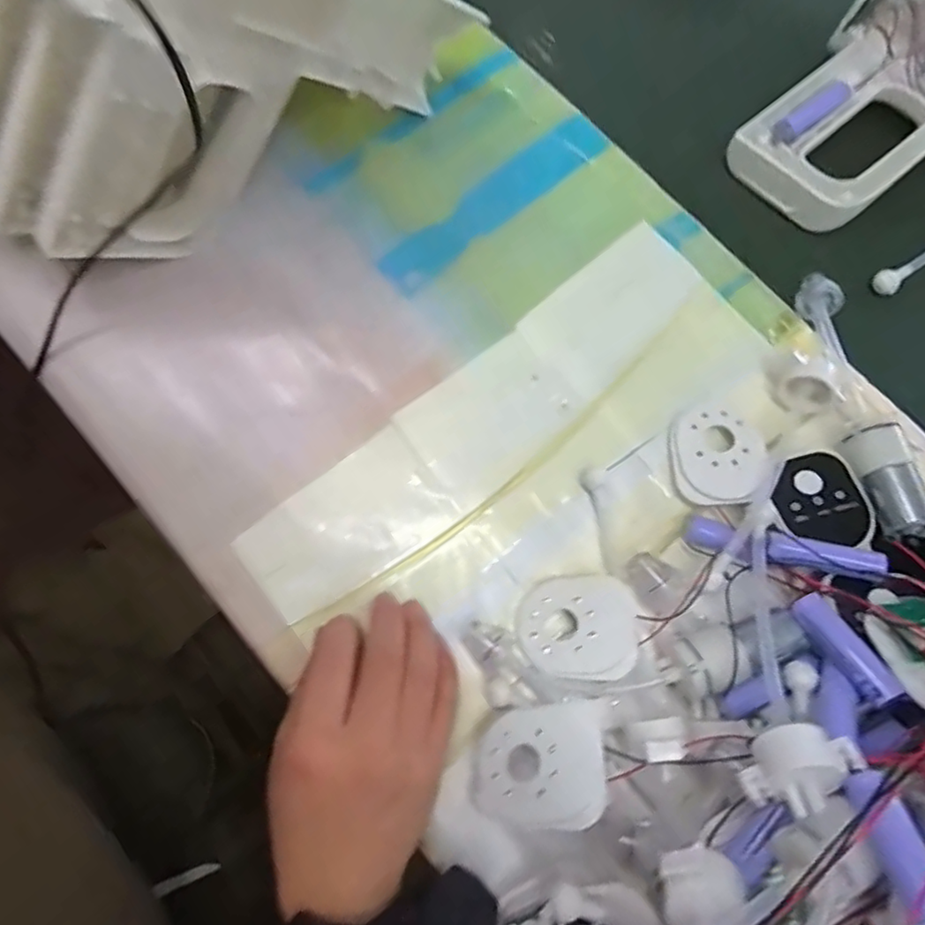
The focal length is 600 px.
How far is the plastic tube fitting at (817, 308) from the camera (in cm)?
33.9
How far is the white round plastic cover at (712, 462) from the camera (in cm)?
31.8
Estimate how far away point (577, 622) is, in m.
0.291
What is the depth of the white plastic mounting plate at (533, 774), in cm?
26.9
